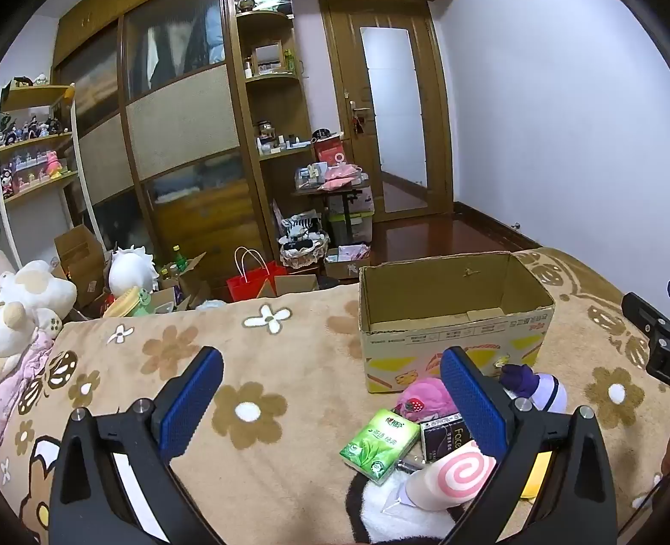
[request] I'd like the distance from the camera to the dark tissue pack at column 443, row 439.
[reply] It's 21.3 cm away.
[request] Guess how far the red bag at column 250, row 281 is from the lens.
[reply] 96.5 cm.
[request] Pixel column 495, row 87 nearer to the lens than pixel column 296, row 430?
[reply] no
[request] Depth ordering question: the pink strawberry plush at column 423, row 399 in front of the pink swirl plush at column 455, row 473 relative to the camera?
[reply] no
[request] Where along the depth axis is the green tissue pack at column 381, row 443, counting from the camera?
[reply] Roughly 22.2 cm.
